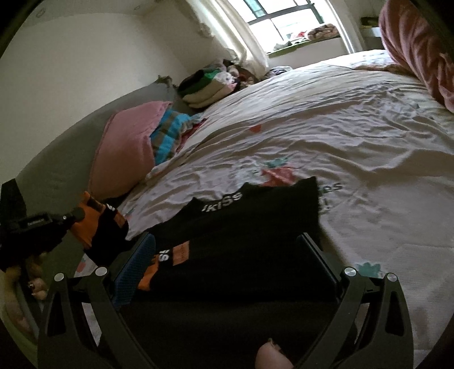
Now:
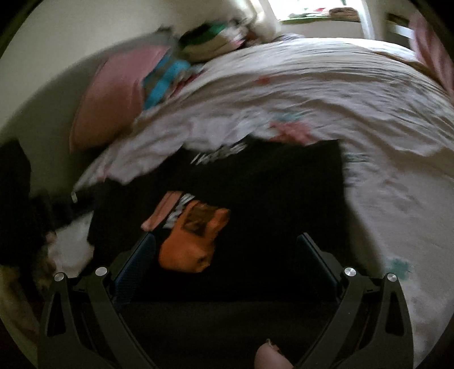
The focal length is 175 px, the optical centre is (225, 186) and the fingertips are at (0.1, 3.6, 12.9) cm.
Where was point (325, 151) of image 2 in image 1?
[305, 189]
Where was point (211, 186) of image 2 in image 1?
[218, 229]
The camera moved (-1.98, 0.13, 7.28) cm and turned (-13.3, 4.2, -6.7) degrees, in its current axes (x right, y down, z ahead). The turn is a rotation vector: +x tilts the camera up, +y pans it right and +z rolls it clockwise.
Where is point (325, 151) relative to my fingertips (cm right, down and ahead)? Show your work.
Same point in image 1: (305, 189)
Lens distortion: too large to triangulate
Depth ≈ 19.1 cm
Right of the camera ≈ 12.6 cm
Down from the camera ≈ -4.3 cm
From the fingertips = (right, down, depth) − fingertips = (12.6, -4.3, 19.1) − (0.1, 3.6, 12.9) = (12.5, -7.9, 6.2) cm
Between the fingers? no
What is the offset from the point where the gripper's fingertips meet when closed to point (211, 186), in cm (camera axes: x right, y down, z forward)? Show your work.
Same point in image 1: (218, 229)
Lens distortion: small
With the camera's turn undone = (218, 229) rotated by (13.3, -4.2, 6.7) degrees = (203, 186)
Disparity in x = 203 − 211 = -8 px, too small to triangulate
Depth ≈ 24.5 cm
Right of the camera = (x − centre x) × depth / focal length = (211 − 225) × 24.5 / 175 = -2.0 cm
Down from the camera = (y − centre y) × depth / focal length = (186 − 186) × 24.5 / 175 = 0.0 cm
From the fingertips = (right, down, depth) − fingertips = (-2.0, 0.0, 24.5) − (0.1, 3.6, 12.9) = (-2.1, -3.6, 11.6) cm
Between the fingers? no
